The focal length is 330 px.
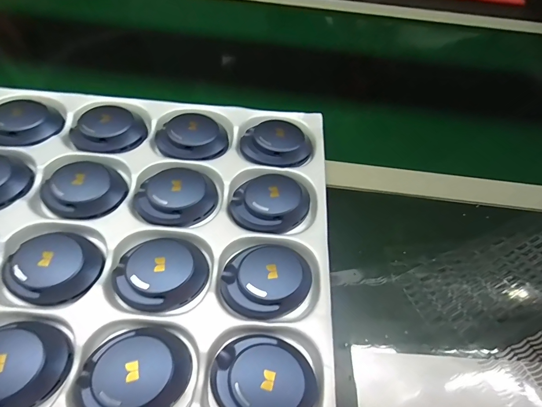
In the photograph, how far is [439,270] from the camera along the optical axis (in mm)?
377

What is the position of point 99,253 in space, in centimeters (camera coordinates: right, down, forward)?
(-18.6, 5.4, 35.4)

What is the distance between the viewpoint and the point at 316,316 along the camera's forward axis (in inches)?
12.83

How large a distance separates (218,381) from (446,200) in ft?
1.149

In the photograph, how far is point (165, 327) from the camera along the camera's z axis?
31.7 cm

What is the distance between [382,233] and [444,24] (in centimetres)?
51.9

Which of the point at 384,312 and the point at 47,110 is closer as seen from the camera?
the point at 384,312

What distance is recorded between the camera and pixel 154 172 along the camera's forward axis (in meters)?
0.404

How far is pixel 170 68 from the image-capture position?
3.019 feet

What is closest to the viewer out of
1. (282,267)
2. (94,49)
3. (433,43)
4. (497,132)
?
(282,267)

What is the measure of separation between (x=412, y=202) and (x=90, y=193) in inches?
15.51

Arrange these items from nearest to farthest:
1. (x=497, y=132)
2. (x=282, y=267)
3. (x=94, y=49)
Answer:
(x=282, y=267) → (x=497, y=132) → (x=94, y=49)

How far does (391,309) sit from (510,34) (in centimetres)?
66.5

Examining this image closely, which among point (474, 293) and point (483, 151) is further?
point (483, 151)

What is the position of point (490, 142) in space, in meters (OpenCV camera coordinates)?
(0.514, -0.144, 0.763)

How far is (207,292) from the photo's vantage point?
33.3 centimetres

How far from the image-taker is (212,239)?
36.0cm

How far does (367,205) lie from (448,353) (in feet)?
0.592

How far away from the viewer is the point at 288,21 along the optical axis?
2.275 ft

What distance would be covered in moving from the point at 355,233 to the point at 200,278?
187mm

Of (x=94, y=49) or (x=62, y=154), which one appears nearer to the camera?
(x=62, y=154)

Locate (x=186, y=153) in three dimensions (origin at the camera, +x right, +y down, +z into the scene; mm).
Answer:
(-109, -64, 420)

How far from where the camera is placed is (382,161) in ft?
3.008
